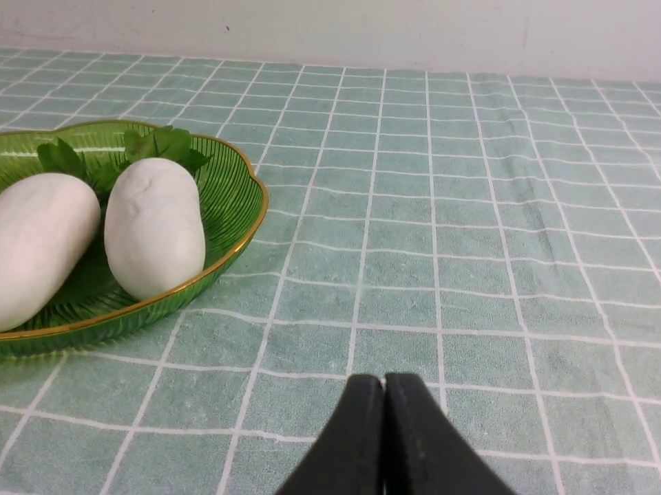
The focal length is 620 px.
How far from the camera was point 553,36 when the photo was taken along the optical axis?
721mm

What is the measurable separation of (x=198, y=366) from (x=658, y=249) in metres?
0.319

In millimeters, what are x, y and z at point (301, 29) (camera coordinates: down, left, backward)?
(-263, 35, -761)

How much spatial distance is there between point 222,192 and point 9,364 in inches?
7.01

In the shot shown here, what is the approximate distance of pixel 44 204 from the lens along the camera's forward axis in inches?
14.78

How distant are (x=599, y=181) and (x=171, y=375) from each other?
1.246ft

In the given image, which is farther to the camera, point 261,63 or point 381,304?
point 261,63

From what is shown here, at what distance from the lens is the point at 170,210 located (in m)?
0.367

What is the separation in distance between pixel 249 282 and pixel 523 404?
180mm

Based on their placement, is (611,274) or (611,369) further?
(611,274)

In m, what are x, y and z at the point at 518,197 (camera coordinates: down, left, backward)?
(-0.040, -0.150, -0.493)

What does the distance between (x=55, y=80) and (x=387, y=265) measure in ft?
1.647

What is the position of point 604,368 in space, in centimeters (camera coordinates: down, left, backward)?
(6.6, -14.8, -33.1)

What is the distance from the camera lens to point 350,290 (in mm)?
390

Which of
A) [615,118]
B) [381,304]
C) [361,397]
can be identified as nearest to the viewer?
[361,397]

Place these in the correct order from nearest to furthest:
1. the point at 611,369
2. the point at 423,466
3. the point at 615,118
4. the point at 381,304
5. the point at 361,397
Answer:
the point at 423,466, the point at 361,397, the point at 611,369, the point at 381,304, the point at 615,118

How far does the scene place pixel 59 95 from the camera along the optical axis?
67.8 cm

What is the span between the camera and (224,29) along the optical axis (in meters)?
0.776

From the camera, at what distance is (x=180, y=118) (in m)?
0.628

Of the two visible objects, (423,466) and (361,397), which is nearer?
(423,466)

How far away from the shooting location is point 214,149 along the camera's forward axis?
468 millimetres

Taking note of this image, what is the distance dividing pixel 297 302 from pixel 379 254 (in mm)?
75

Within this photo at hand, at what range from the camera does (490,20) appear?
72.3 centimetres
